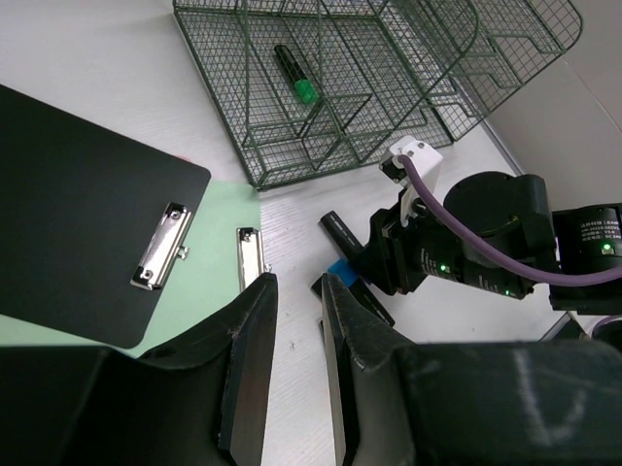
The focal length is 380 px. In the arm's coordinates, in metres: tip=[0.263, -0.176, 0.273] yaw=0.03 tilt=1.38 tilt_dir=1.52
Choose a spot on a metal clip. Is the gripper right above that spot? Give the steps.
Metal clip: pixel (165, 248)
Going straight down, the gripper lands at: (204, 372)
Gap right in the image ≈ -0.055 m
Gap up in the image ≈ 0.120 m
Image right, in the arm's axes = (cos(yaw), sin(yaw)) = (cos(0.03), sin(0.03)) = (1.000, 0.030)
Image up, in the arm's axes = (-sin(yaw), cos(yaw)) = (-0.030, 1.000)
Move = gap right * image right + gap up * image up = -0.055 * (1.000, 0.030) + 0.120 * (-0.030, 1.000) = (-0.059, 0.118) m
Goal = tip + move = (0.263, -0.176) + (-0.059, 0.118) = (0.204, -0.058) m
Distance to move = sqrt((-0.059)^2 + 0.118^2) = 0.132 m
Lined up (within 0.02 m)? 0.132 >= 0.02, so no
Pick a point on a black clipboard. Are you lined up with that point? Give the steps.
Black clipboard: pixel (87, 191)
Going straight down, the gripper lands at: (204, 372)
Gap right in the image ≈ -0.141 m
Gap up in the image ≈ 0.170 m
Image right, in the arm's axes = (cos(yaw), sin(yaw)) = (cos(0.03), sin(0.03)) = (1.000, 0.030)
Image up, in the arm's axes = (-sin(yaw), cos(yaw)) = (-0.030, 1.000)
Move = gap right * image right + gap up * image up = -0.141 * (1.000, 0.030) + 0.170 * (-0.030, 1.000) = (-0.146, 0.166) m
Goal = tip + move = (0.263, -0.176) + (-0.146, 0.166) = (0.117, -0.010) m
Distance to move = sqrt((-0.146)^2 + 0.166^2) = 0.221 m
Lined up (within 0.02 m)? 0.221 >= 0.02, so no
